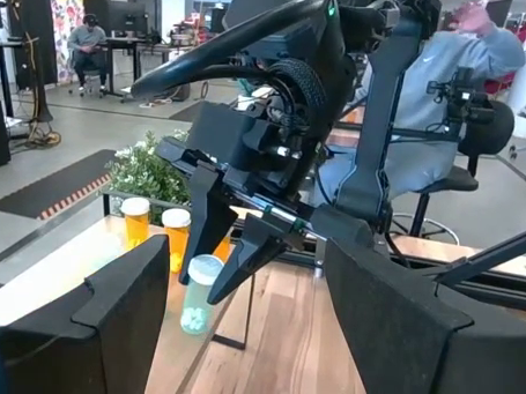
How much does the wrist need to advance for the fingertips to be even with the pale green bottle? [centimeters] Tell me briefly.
Approximately 13.8 cm.
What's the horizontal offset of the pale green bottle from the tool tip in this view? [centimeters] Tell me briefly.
I'd say 2.9 cm left.
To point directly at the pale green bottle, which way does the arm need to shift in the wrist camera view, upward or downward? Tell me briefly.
Down, in the image.
